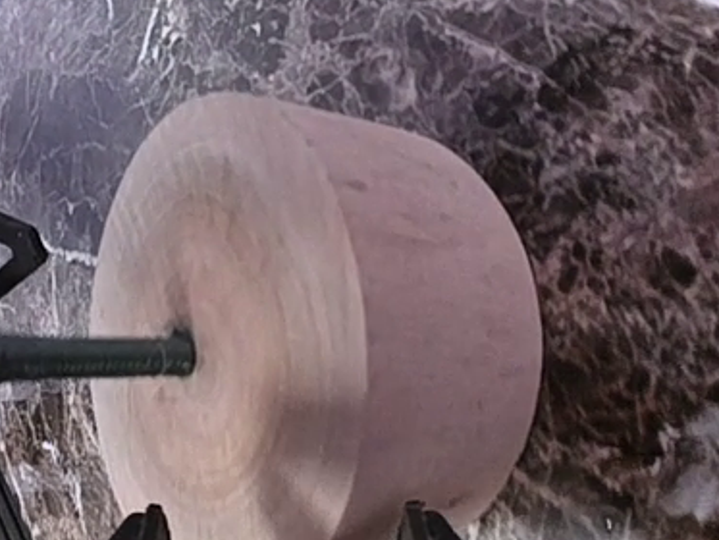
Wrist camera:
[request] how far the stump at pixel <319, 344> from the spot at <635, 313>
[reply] 5.8 cm
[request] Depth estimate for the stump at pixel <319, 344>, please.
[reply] 10.3 cm
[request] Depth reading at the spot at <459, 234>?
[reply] 11.8 cm
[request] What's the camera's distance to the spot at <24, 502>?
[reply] 37.4 cm
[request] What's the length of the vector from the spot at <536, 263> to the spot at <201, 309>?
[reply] 6.7 cm
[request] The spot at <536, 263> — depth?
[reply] 12.9 cm
